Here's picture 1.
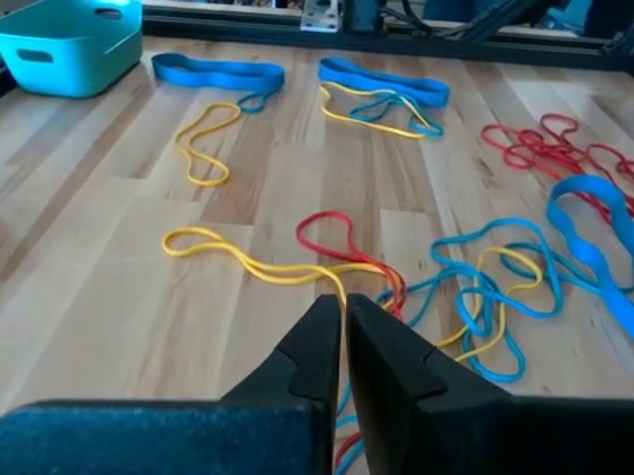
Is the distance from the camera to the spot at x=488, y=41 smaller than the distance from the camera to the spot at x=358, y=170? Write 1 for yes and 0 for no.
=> 0
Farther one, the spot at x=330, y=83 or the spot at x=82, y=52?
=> the spot at x=330, y=83
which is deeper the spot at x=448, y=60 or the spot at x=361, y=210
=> the spot at x=448, y=60
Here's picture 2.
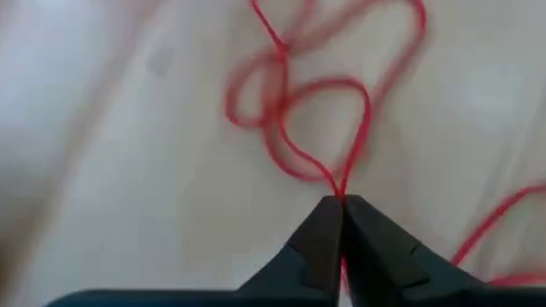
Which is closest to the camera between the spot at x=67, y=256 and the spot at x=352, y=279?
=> the spot at x=352, y=279
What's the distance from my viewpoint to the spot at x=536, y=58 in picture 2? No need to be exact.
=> about 118 mm
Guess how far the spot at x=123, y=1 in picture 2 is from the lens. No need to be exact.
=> about 156 mm
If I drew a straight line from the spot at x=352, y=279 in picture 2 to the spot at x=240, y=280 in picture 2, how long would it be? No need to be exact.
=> about 56 mm
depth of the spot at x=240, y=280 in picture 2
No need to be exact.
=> about 134 mm
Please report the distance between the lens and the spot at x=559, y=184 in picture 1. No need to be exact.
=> about 343 mm
